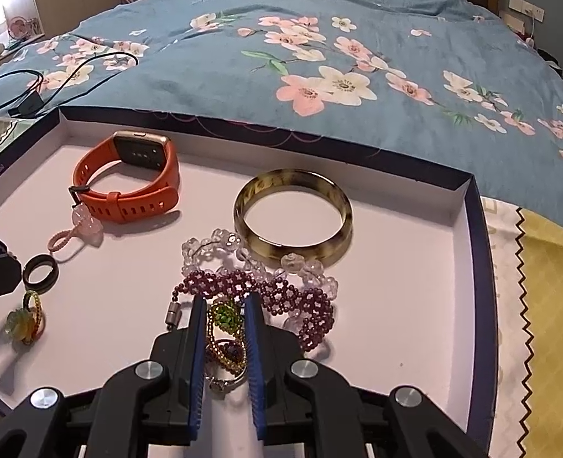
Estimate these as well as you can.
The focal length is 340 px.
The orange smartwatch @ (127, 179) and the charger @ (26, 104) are fifty-three centimetres apart.
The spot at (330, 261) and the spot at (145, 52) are seventy-five centimetres apart.
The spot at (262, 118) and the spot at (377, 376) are thirty-one centimetres apart.
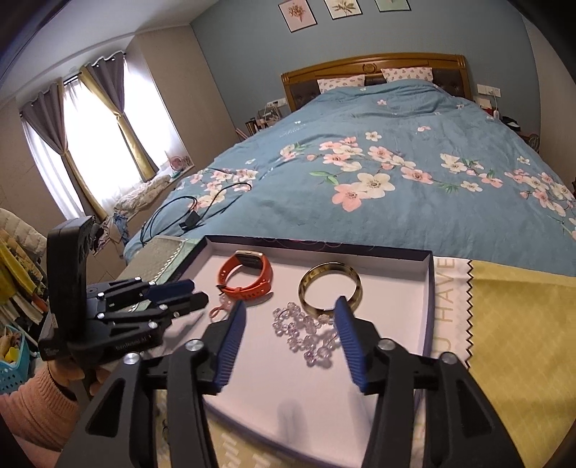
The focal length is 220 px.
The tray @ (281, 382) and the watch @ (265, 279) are eleven centimetres apart.
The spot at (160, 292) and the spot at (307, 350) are sixteen centimetres apart.
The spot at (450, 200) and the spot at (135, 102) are two hundred eighty-nine centimetres apart.
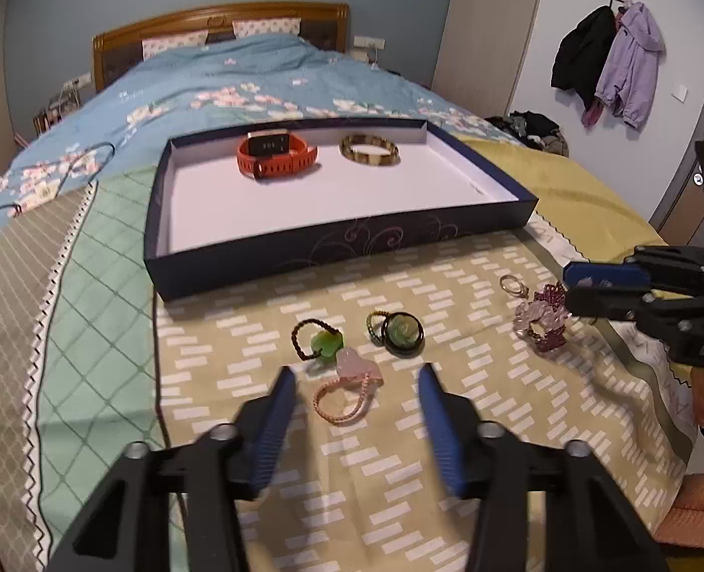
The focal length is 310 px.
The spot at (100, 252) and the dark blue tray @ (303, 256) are sixteen centimetres apart.
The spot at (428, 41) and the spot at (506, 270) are two hundred seventy-one centimetres apart.
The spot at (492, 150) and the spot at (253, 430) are forty-four centimetres apart.
